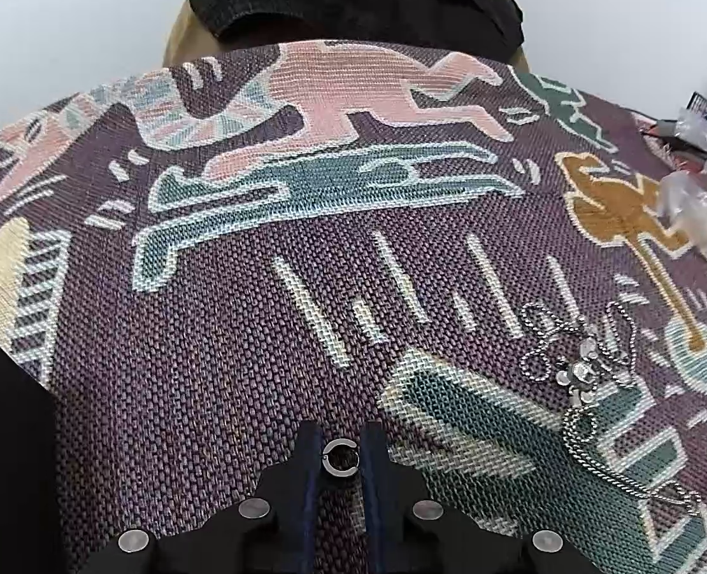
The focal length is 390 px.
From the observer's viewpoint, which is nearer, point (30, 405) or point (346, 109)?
point (30, 405)

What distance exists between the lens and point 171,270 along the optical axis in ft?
0.53

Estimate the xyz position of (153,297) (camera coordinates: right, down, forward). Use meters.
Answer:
(-0.085, 0.003, 0.152)

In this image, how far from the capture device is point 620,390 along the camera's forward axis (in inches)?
5.66

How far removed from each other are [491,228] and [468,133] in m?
0.11

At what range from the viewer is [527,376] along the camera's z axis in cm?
14.5

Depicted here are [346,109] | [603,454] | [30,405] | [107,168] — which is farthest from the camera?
[346,109]

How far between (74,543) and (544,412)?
18.0cm

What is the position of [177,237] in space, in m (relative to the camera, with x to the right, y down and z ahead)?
(-0.084, -0.026, 0.175)

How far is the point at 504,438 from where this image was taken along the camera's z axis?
0.417 feet

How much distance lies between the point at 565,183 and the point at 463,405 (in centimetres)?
19.7

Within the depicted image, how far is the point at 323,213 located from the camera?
0.633 ft

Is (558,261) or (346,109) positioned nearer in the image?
(558,261)

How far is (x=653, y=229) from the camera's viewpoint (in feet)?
0.76

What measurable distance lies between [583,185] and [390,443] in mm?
240

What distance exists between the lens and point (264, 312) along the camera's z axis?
15.2 cm

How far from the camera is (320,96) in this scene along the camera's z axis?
0.27m

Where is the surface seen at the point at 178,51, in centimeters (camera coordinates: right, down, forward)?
(-21.3, -30.4, 39.4)

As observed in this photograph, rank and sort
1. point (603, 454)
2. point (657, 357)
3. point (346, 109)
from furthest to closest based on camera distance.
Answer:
point (346, 109) → point (657, 357) → point (603, 454)

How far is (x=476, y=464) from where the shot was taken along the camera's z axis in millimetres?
120

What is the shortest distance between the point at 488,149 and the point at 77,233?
0.27m

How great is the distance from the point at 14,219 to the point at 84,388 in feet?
0.51

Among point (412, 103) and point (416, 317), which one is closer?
point (416, 317)
